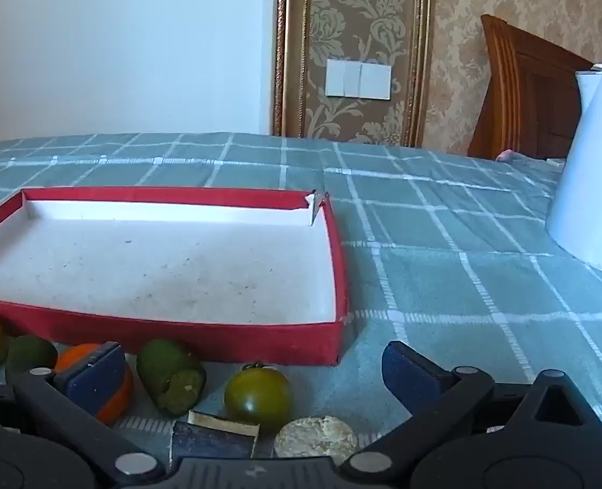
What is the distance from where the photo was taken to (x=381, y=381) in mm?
226

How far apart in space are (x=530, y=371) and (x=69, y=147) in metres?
0.718

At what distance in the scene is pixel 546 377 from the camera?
8.1cm

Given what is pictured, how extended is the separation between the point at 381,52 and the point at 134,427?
0.954 m

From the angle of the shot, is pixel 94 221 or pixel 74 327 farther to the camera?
pixel 94 221

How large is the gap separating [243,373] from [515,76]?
1161 millimetres

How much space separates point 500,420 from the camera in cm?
8.2

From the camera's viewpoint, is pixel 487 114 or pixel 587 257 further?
pixel 487 114

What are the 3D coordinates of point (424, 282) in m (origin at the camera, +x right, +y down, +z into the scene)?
(0.105, 0.031, 0.326)

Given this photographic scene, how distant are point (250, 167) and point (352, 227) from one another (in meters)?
0.201

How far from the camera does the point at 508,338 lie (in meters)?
0.268

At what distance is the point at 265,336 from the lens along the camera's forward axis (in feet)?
0.703

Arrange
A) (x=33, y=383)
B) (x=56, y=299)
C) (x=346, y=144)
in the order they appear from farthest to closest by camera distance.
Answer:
(x=346, y=144) → (x=56, y=299) → (x=33, y=383)

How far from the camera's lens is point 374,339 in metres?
0.259

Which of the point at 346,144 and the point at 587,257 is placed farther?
the point at 346,144

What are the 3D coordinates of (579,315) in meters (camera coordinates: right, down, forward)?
(0.259, 0.063, 0.297)

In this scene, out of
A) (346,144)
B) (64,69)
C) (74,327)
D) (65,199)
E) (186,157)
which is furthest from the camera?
(64,69)

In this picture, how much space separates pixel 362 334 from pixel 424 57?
2.980 ft

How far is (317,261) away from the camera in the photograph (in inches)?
13.13

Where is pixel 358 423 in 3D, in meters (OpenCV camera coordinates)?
(0.033, 0.095, 0.198)

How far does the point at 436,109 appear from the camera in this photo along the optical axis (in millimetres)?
1065

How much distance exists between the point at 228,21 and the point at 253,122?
266mm

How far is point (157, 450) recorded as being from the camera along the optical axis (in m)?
0.168
